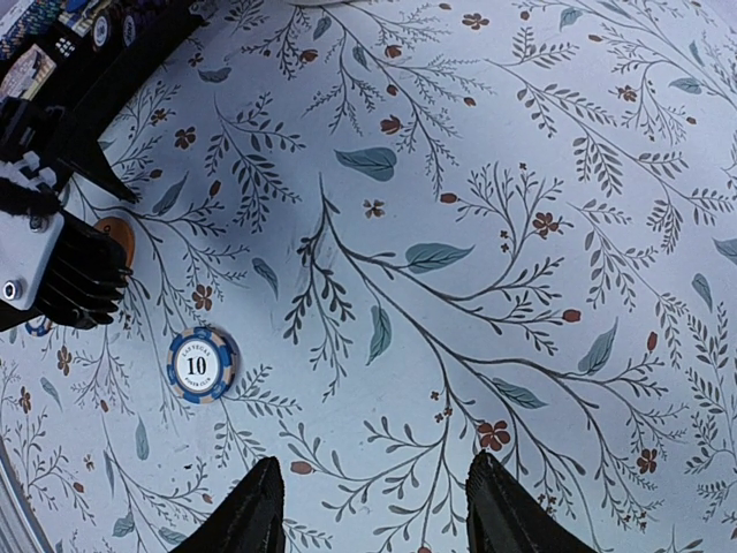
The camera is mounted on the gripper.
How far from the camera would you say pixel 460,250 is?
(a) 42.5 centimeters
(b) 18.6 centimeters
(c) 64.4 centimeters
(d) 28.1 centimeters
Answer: b
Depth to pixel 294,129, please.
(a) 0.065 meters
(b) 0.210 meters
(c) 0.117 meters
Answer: b
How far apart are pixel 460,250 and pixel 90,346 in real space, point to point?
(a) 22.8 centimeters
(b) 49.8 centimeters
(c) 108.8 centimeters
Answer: a
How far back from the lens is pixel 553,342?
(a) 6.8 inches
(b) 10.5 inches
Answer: a
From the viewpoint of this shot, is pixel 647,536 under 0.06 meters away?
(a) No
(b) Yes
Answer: a
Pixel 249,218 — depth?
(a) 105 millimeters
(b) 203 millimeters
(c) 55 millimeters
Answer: b
